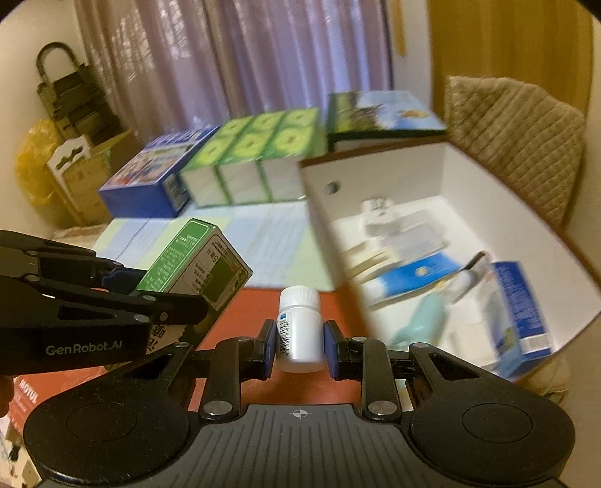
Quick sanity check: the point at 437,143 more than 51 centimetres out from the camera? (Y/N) N
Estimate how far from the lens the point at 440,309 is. 27.2 centimetres
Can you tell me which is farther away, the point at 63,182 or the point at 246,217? the point at 63,182
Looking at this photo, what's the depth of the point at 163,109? 142.9 centimetres
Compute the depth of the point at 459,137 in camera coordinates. 50.6 centimetres
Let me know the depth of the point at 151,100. 138.1 centimetres
